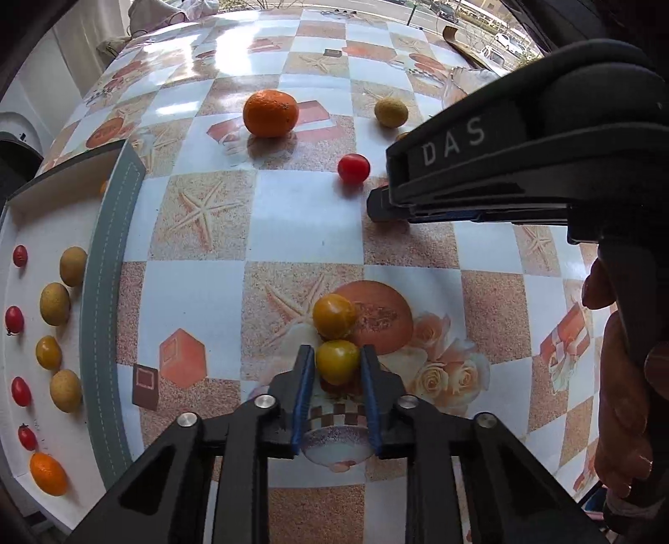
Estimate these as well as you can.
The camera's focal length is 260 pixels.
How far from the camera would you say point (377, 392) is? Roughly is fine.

9 centimeters

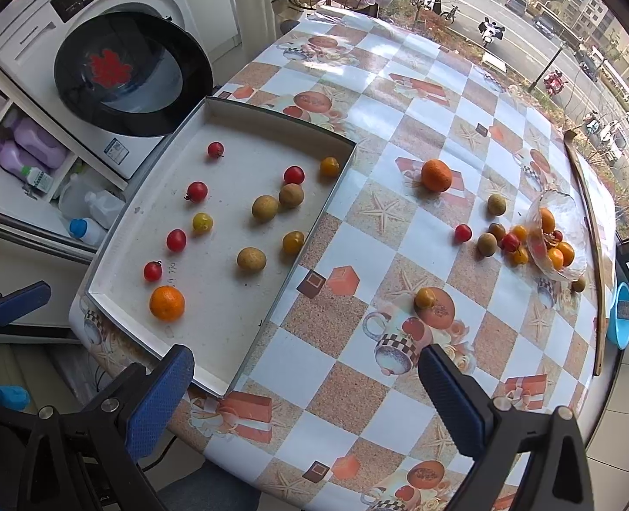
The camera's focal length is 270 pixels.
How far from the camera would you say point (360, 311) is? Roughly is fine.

26 centimeters

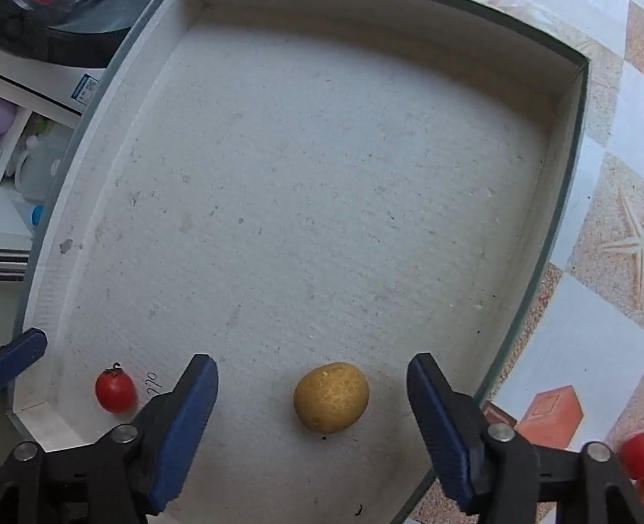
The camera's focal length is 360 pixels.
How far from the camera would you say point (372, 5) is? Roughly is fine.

13 centimeters

